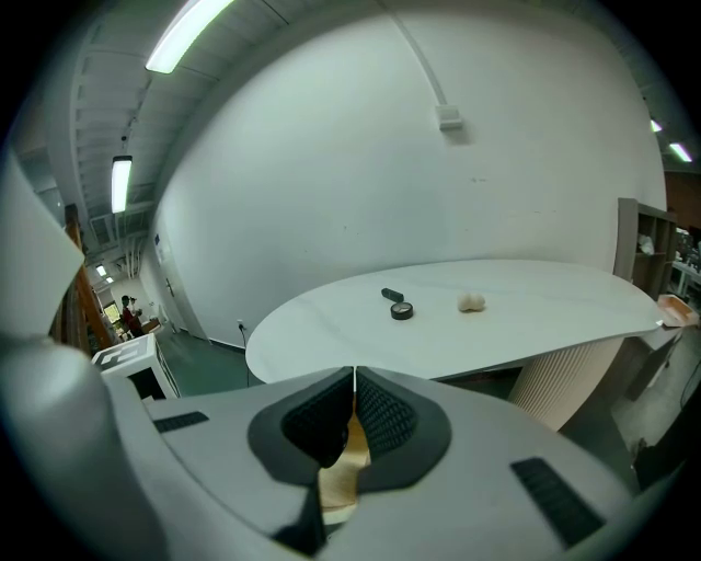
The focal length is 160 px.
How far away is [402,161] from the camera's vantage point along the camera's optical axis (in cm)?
56.4

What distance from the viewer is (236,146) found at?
0.769 m

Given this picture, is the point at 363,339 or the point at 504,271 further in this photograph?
the point at 504,271

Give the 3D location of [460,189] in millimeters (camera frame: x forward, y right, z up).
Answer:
(527, 429, 371)

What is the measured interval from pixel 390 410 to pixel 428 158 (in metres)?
0.777

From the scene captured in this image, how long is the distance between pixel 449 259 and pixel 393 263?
24.1 cm

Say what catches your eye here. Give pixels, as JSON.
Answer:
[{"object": "white oval tabletop", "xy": [515, 319]}]

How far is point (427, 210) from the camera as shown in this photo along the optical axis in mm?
601

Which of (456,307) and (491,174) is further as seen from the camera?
(491,174)

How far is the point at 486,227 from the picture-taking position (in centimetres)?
53.8

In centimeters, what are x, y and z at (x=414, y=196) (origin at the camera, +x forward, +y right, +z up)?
(59.8, 25.6, 35.1)

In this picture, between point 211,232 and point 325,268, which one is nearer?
point 325,268

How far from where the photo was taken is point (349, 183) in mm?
661

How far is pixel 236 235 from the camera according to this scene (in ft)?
3.276

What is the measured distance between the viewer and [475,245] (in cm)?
57.7

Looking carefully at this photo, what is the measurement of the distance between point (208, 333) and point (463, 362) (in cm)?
273.2

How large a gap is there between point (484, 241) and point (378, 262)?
465 millimetres

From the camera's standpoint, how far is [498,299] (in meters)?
0.298
